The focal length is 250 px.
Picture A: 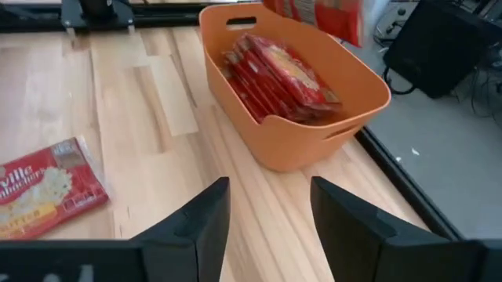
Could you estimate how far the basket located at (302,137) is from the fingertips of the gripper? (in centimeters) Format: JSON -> {"estimate_cm": 18.1}
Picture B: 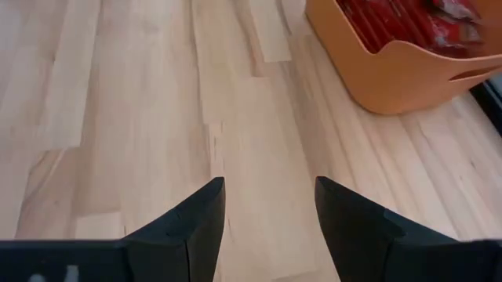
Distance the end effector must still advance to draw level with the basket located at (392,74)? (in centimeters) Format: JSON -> {"estimate_cm": 17.8}
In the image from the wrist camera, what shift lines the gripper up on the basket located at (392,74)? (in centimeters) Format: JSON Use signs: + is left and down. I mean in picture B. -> {"left_cm": -14.1, "down_cm": -2.9}
